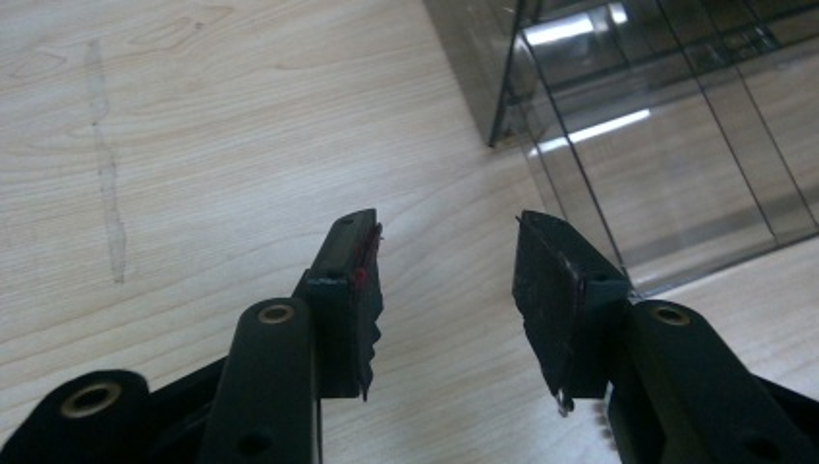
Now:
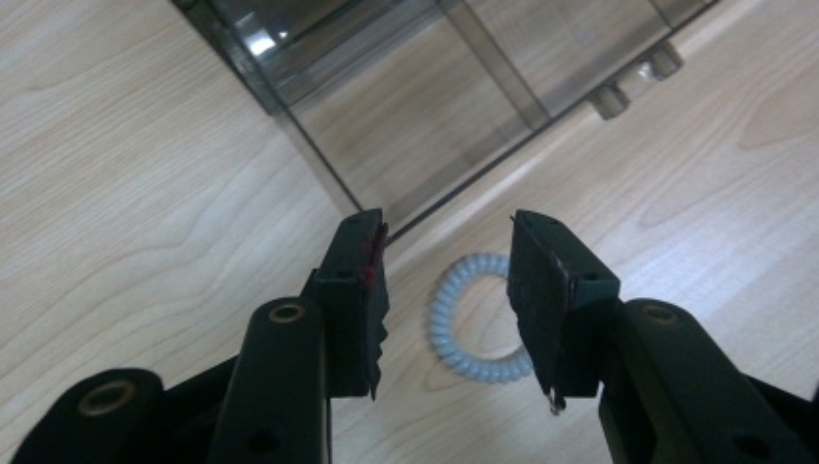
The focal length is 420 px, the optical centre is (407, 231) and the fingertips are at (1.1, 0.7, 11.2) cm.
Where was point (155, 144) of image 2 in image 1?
[370, 141]
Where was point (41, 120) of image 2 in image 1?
[277, 94]
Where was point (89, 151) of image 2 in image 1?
[310, 131]
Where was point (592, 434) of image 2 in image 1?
out of view
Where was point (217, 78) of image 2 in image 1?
[443, 99]
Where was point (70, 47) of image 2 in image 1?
[320, 41]
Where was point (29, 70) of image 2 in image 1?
[280, 51]
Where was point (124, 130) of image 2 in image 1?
[346, 121]
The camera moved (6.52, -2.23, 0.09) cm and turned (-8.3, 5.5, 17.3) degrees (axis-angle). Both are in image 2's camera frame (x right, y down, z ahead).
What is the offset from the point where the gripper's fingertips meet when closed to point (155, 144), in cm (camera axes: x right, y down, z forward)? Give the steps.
Match in image 1: (370, 141)
Lens distortion: small
With the camera's turn undone = (370, 141) rotated by (8.3, -5.5, -17.3) degrees = (291, 96)
Shift in x = 291 - 155 = 136 px
Pixels from centre = 291 - 407 = -116 px
Depth = (focal length × move right - pixels from centre × move ahead) / shift = (420 × 6.52 - (-116) × 0.09) / 136 = (2738.4 - (-10.44)) / 136 = 2748.84 / 136 = 20.2 cm
Right of the camera ≈ -12.3 cm
Down from the camera ≈ -4.2 cm
Offset = (right, down, depth) - fingertips = (-12.3, -4.2, 20.2) - (1.1, 0.7, 11.2) = (-13.4, -4.9, 9.0) cm
Between the fingers? no
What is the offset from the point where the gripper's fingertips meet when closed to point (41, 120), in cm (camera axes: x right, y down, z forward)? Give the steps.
Match in image 1: (277, 94)
Lens distortion: small
With the camera's turn undone = (277, 94) rotated by (8.3, -5.5, -17.3) degrees = (175, 73)
Shift in x = 175 - 41 = 134 px
Pixels from centre = 175 - 407 = -232 px
Depth = (focal length × move right - pixels from centre × move ahead) / shift = (420 × 6.52 - (-232) × 0.09) / 134 = (2738.4 - (-20.88)) / 134 = 2759.28 / 134 = 20.6 cm
Right of the camera ≈ -18.2 cm
Down from the camera ≈ -5.5 cm
Offset = (right, down, depth) - fingertips = (-18.2, -5.5, 20.6) - (1.1, 0.7, 11.2) = (-19.3, -6.2, 9.4) cm
Between the fingers? no
